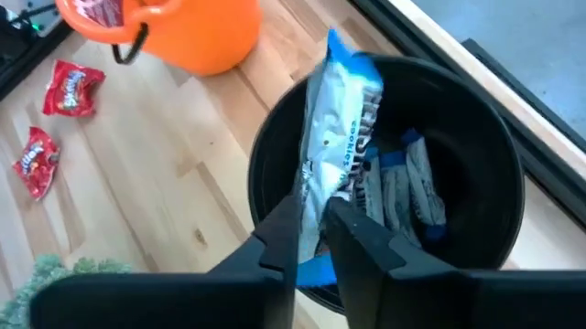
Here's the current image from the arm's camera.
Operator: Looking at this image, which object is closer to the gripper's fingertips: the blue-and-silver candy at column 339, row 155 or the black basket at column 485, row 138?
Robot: blue-and-silver candy
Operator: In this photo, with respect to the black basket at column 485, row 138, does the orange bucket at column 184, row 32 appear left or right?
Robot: left
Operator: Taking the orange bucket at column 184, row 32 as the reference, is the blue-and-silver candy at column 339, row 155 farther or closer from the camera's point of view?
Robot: closer
